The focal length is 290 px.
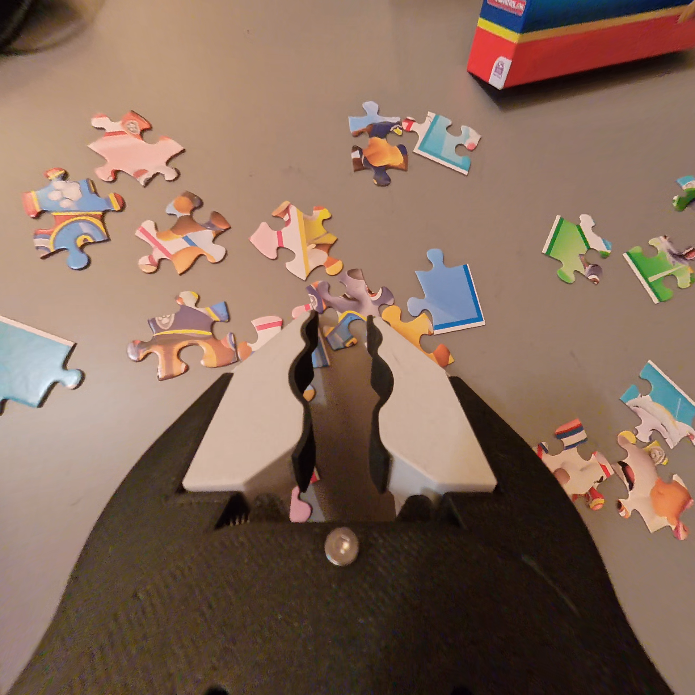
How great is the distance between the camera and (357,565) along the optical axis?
0.049 metres

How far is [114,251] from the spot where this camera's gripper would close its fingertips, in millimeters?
129

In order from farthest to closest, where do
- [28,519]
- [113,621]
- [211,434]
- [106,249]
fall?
[106,249], [28,519], [211,434], [113,621]

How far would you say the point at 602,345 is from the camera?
172 mm

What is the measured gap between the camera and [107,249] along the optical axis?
154mm

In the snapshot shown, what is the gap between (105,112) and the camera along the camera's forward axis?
6.59 inches

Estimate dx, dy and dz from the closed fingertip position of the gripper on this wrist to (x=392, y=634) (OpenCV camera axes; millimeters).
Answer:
(6, 55, -112)

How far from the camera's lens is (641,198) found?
0.639 feet

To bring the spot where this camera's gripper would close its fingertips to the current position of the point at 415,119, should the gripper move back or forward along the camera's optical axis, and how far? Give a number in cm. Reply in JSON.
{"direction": "forward", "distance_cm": 3.6}

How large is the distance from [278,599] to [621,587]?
0.653 ft

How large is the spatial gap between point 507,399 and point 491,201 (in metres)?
0.123

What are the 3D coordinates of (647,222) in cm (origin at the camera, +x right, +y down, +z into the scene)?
(19.7, -8.2, 19.1)

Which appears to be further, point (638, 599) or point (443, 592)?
point (638, 599)

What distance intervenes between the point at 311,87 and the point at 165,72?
8.8 centimetres

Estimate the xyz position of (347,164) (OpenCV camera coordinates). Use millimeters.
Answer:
(0, -112, 178)

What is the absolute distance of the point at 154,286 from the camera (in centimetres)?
15.3

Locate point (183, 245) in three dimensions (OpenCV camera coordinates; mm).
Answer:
(-88, -55, 157)

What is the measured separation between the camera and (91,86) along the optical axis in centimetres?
16.9

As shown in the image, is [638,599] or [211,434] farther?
[638,599]

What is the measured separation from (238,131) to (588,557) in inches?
9.22

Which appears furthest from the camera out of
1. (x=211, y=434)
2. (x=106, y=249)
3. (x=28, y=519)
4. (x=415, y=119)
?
(x=415, y=119)

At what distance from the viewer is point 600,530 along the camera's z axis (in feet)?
0.497

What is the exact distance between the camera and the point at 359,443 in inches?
5.84

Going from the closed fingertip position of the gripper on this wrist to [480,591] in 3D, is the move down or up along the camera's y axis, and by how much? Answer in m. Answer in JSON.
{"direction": "down", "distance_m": 0.052}

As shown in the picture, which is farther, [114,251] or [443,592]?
[114,251]

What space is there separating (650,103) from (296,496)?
1.165 ft

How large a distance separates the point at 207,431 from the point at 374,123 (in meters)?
0.204
